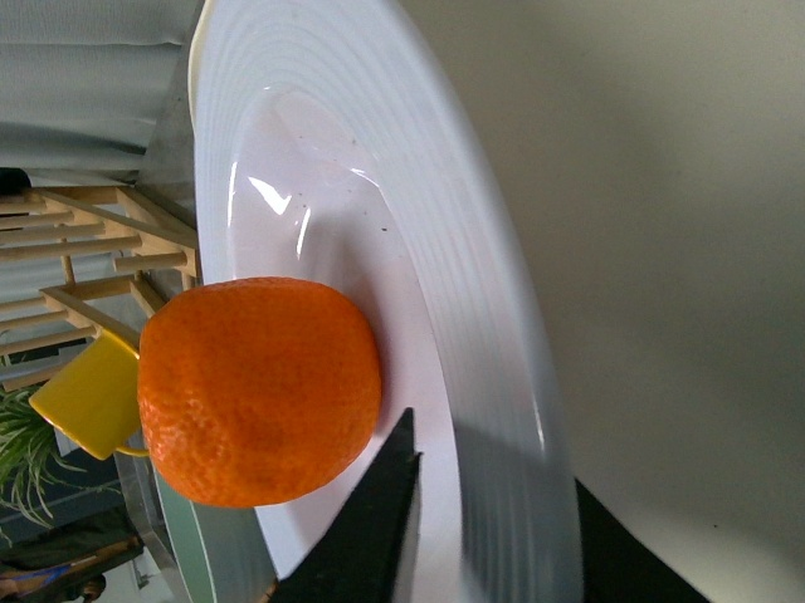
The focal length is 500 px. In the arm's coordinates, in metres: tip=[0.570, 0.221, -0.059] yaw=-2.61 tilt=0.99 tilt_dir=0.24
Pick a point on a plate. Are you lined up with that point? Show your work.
Plate: at (345, 179)
Where the gripper would land if lowered straight down: (442, 419)
Gap right in the image ≈ -0.071 m
Gap up in the image ≈ 0.044 m
Image right, in the arm's axes = (cos(yaw), sin(yaw)) = (cos(-2.61), sin(-2.61)) = (-0.862, -0.507)
Image up, in the arm's axes = (-sin(yaw), cos(yaw)) = (0.507, -0.862)
Move = gap right * image right + gap up * image up = -0.071 * (-0.862, -0.507) + 0.044 * (0.507, -0.862) = (0.084, -0.002) m
New position = tip + move = (0.570, 0.221) + (0.084, -0.002) = (0.654, 0.219) m
Length of the move = sqrt(0.084^2 + (-0.002)^2) = 0.084 m
Lined up (within 0.02 m)? 0.084 >= 0.02, so no
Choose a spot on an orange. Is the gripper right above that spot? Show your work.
Orange: at (258, 382)
Where the gripper would land if lowered straight down: (442, 419)
Gap right in the image ≈ -0.046 m
Gap up in the image ≈ -0.004 m
Image right, in the arm's axes = (cos(yaw), sin(yaw)) = (cos(-2.61), sin(-2.61)) = (-0.862, -0.507)
Image up, in the arm's axes = (-sin(yaw), cos(yaw)) = (0.507, -0.862)
Move = gap right * image right + gap up * image up = -0.046 * (-0.862, -0.507) + (-0.004) * (0.507, -0.862) = (0.038, 0.027) m
New position = tip + move = (0.570, 0.221) + (0.038, 0.027) = (0.608, 0.248) m
Length of the move = sqrt(0.038^2 + 0.027^2) = 0.047 m
Lined up (within 0.02 m)? 0.047 >= 0.02, so no
